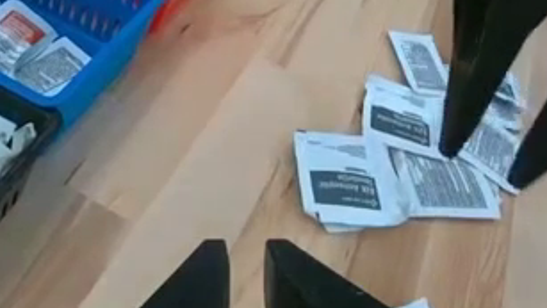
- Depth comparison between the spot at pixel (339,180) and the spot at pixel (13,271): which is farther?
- Of the spot at pixel (339,180) and the spot at pixel (13,271), the one sitting further away is the spot at pixel (339,180).
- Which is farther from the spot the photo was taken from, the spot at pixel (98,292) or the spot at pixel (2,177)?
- Given the spot at pixel (98,292) and the spot at pixel (2,177), the farther one from the lens is the spot at pixel (98,292).
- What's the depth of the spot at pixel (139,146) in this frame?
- The distance between the lens and the spot at pixel (139,146) is 28.5cm.
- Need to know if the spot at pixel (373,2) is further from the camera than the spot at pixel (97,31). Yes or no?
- yes
